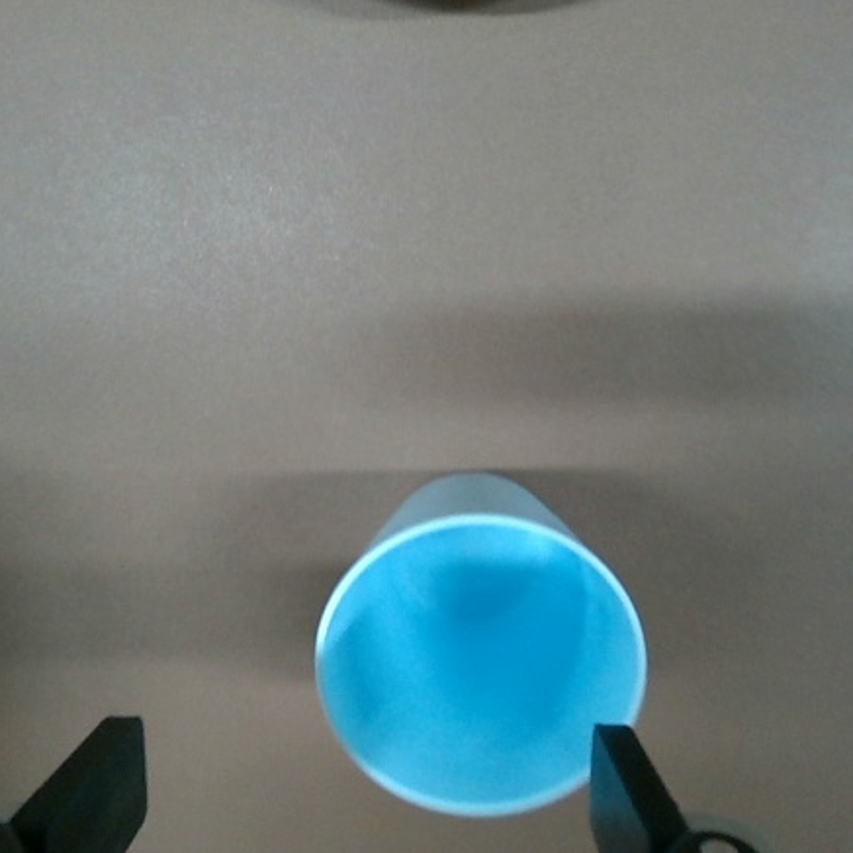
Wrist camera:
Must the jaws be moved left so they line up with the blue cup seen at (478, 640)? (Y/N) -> N
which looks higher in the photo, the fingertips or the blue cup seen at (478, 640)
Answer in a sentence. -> In the photo, the blue cup seen at (478, 640) appears higher than the fingertips.
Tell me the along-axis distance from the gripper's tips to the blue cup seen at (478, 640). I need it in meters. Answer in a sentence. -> Projected onto the approach axis, the distance from the fingertips to the blue cup seen at (478, 640) comes to 0.091 meters.
